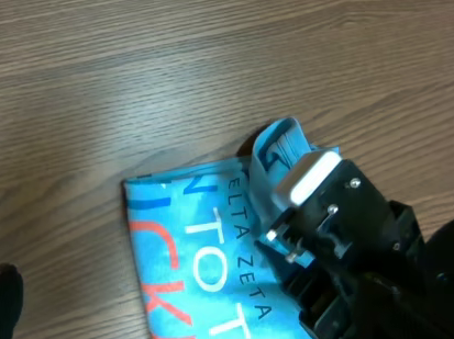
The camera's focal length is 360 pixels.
- the cloth located at (222, 309) vertical offset from gripper line, gripper frame: Down 0.184 metres
- the cloth located at (222, 309) L/R of the jaws: Right
